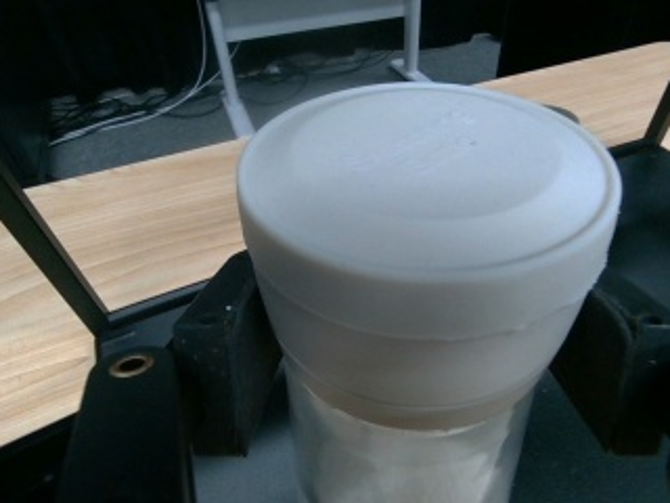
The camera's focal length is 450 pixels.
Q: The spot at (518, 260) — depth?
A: About 4.3 cm from the camera.
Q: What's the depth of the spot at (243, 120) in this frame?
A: Estimated at 159.5 cm.
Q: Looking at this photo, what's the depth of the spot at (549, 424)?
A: 18.3 cm or so.
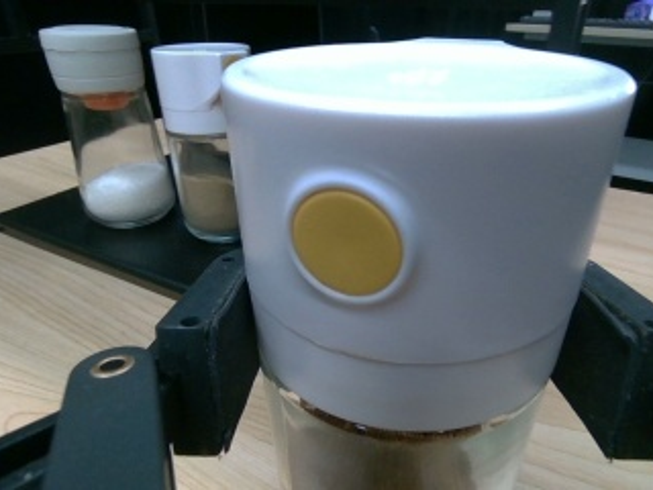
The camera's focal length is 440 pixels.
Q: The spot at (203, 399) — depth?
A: About 6.9 cm from the camera.
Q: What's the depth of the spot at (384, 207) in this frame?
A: Estimated at 4.2 cm.
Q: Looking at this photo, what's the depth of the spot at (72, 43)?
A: 28.2 cm or so.
